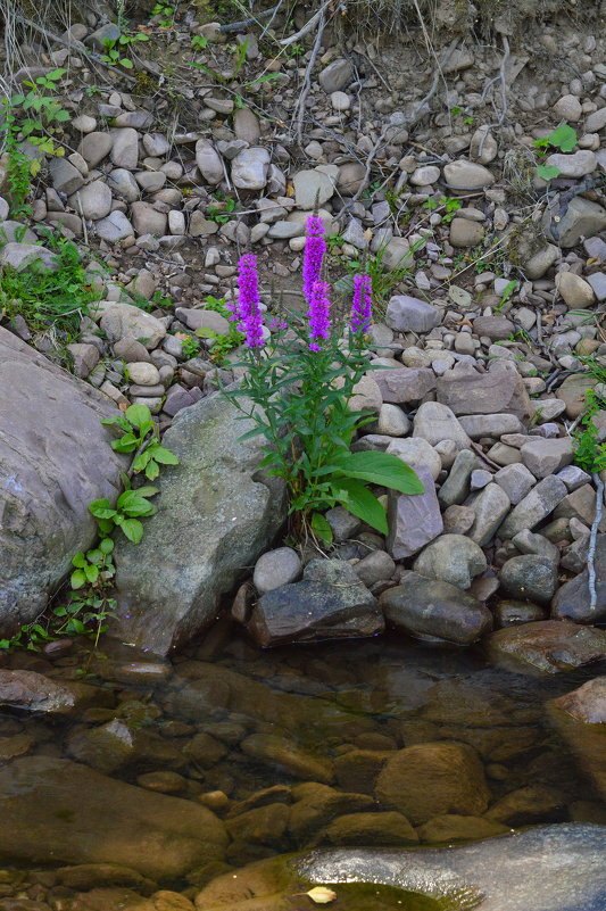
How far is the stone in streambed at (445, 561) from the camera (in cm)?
443.8
